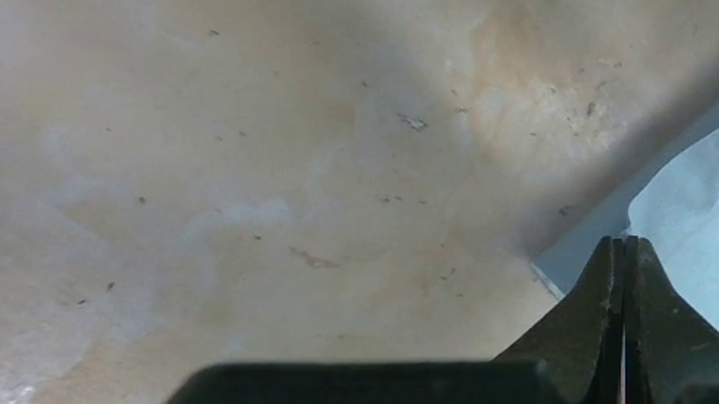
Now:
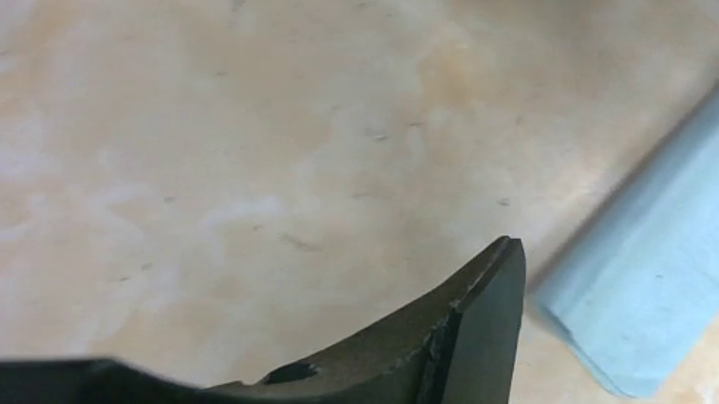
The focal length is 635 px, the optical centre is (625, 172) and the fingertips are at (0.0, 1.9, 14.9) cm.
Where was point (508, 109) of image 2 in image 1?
[578, 94]
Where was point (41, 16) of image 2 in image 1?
out of view
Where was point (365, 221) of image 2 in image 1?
[394, 232]
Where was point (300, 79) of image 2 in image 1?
[319, 45]
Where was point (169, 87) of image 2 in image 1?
[143, 49]
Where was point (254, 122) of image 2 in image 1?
[256, 100]
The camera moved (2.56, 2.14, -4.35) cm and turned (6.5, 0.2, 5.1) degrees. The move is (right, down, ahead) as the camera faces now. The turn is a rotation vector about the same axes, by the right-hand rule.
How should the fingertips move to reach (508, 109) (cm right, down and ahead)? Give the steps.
In image 1: (578, 94)
Lens distortion: small
With the camera's turn undone = (578, 94) rotated by (-6.5, -0.2, -5.1) degrees = (573, 171)
Disparity in x = 573 - 508 = 65 px
Pixels from centre = 573 - 625 = -52 px
Depth = (focal length × move right - pixels from centre × move ahead) / disparity = (635 × 2.56 - (-52) × (-4.35)) / 65 = (1625.6 - 226.2) / 65 = 1399.4 / 65 = 21.5 cm
Right of the camera = (x - centre x) × depth / focal length = (508 - 625) × 21.5 / 635 = -4.0 cm
Down from the camera = (y - centre y) × depth / focal length = (109 - 172) × 21.5 / 635 = -2.1 cm
Offset = (right, down, depth) - fingertips = (-4.0, -2.1, 21.5) - (0.0, 1.9, 14.9) = (-4.0, -4.0, 6.6) cm
Between the fingers? no
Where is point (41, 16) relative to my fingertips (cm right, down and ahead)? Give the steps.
In image 1: out of view, so can't triangulate
Depth by eye ≈ 15.8 cm
Right of the camera ≈ -14.7 cm
Down from the camera ≈ -3.9 cm
Offset = (right, down, depth) - fingertips = (-14.7, -3.9, 15.8) - (0.0, 1.9, 14.9) = (-14.7, -5.8, 0.9) cm
Between the fingers? no
